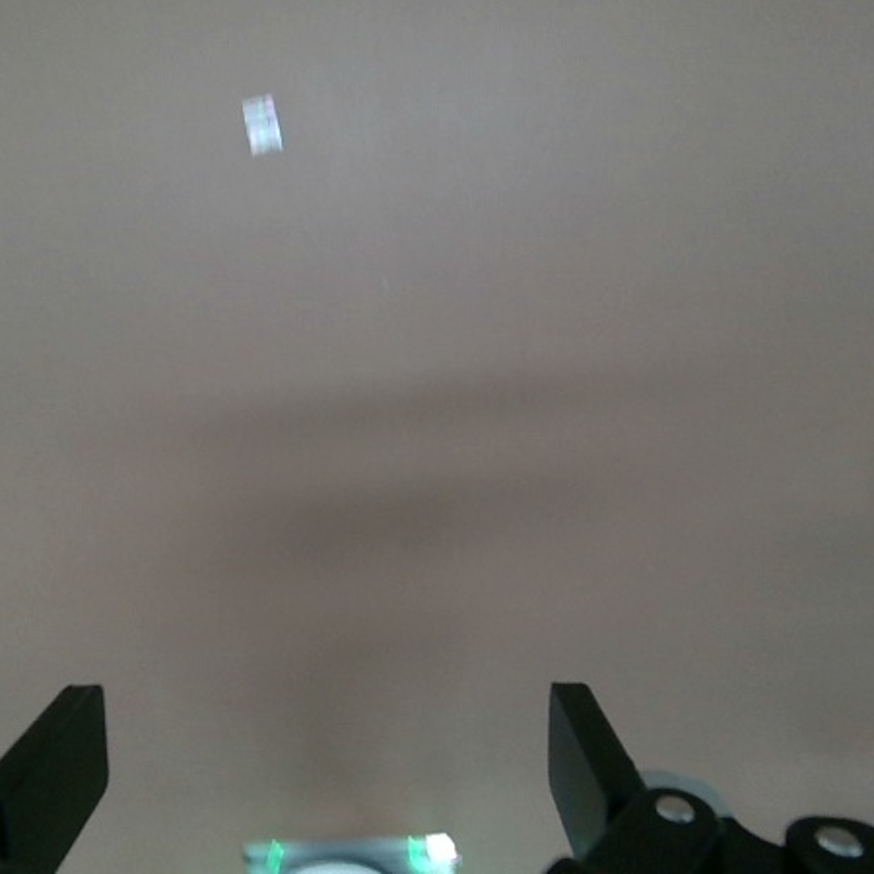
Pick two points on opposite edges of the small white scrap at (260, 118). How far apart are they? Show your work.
Real span ~ 3.9 cm
Edge pixels: (256, 98), (267, 152)
Apparent span = sqrt((267 - 256)**2 + (152 - 98)**2) = 55 px
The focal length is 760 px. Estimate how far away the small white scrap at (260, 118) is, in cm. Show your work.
Depth = focal length * real span / apparent span = 760 * 3.9 / 55 = 53.9 cm
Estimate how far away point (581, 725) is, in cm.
13.0
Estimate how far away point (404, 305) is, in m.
0.587
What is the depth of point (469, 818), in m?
0.691
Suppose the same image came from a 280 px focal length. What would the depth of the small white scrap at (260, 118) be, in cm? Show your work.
Depth = focal length * real span / apparent span = 280 * 3.9 / 55 = 19.9 cm
